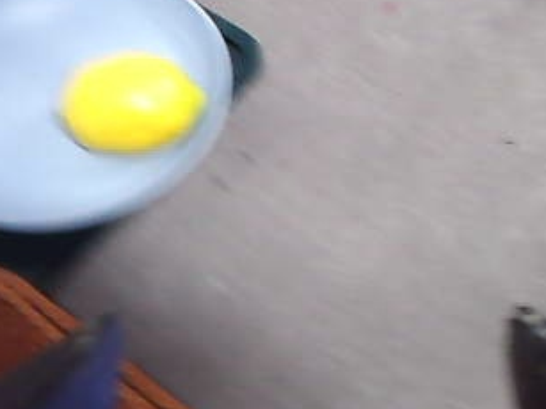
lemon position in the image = column 134, row 102
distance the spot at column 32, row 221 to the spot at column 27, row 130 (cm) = 7.8
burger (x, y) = Not in view.
